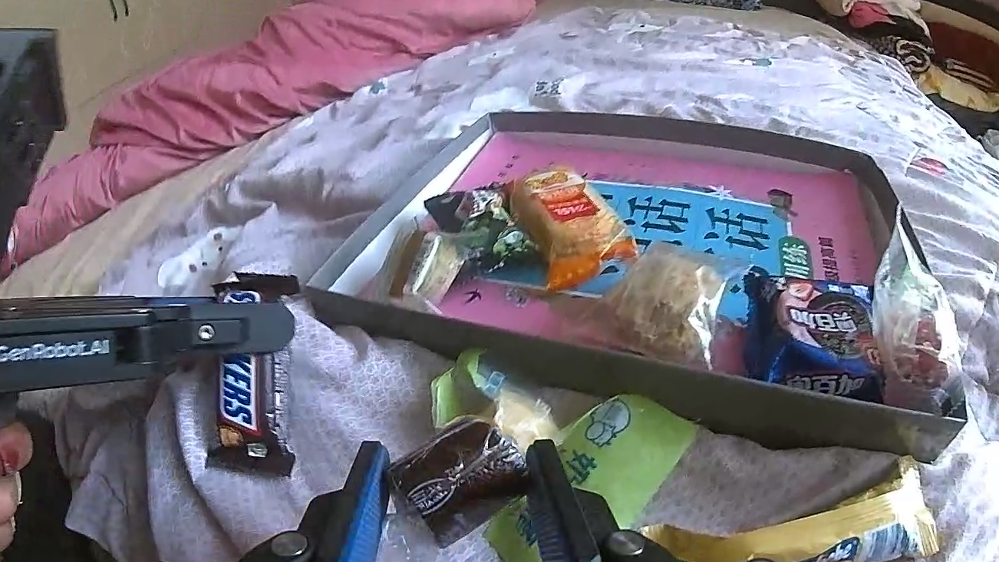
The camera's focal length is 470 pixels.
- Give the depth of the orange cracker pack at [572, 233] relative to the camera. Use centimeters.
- 22.1 cm or so.
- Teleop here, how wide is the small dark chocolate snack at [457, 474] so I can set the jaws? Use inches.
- Roughly 1.2 in.
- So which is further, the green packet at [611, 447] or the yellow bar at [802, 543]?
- The green packet sits farther back.
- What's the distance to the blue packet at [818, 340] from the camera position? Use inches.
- About 5.4 in from the camera.
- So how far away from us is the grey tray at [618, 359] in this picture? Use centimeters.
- It's roughly 15.6 cm from the lens.
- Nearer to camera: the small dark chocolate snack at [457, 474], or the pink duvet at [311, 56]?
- Closer: the small dark chocolate snack
